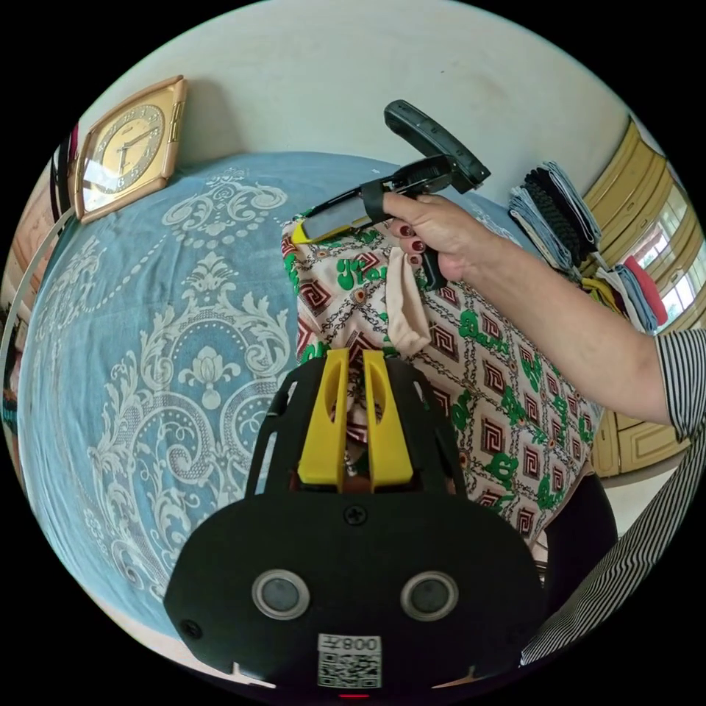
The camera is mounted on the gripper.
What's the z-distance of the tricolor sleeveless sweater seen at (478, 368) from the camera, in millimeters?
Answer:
214
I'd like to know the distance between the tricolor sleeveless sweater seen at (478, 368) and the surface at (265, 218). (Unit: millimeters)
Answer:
346
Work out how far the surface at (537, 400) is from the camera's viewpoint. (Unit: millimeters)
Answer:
222
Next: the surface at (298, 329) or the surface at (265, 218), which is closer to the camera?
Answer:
surface at (298, 329)
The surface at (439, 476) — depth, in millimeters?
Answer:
60
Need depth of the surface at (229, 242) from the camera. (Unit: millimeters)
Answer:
208
